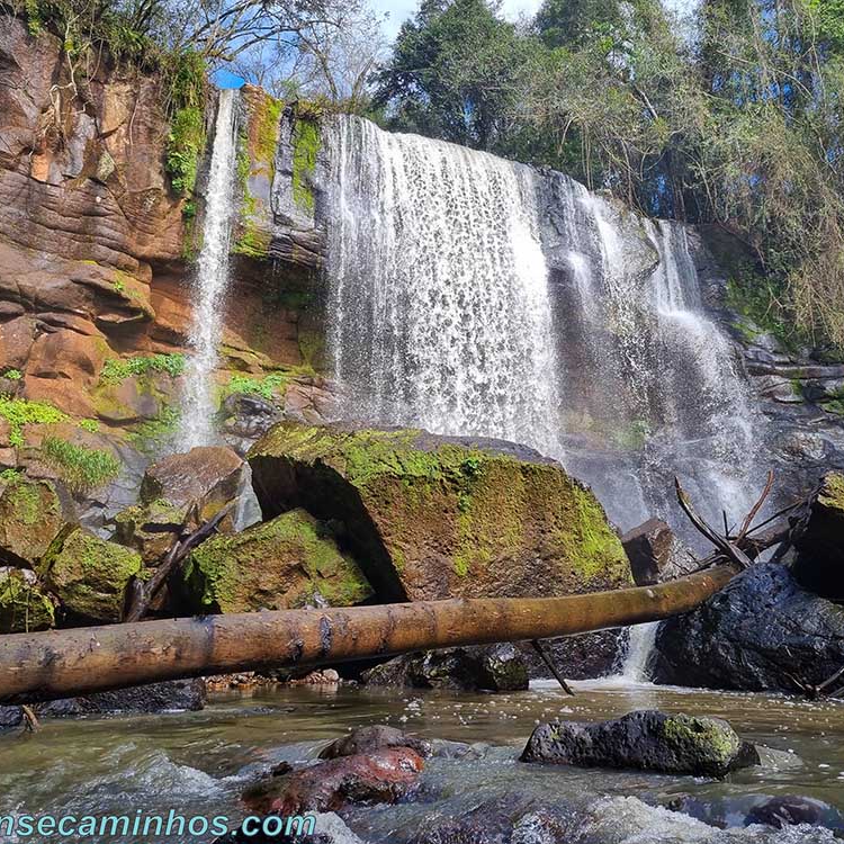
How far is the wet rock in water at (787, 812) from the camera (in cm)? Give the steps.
Opposite edges: (745, 816), (830, 809)
True size ≈ 29.7 cm
Size in pixels = √((830 - 745)² + (816 - 809)²) = 85 px
Focal length ≈ 830 px
Depth = focal length × true size / size in pixels = 830 × 29.7 / 85 = 290.0 cm
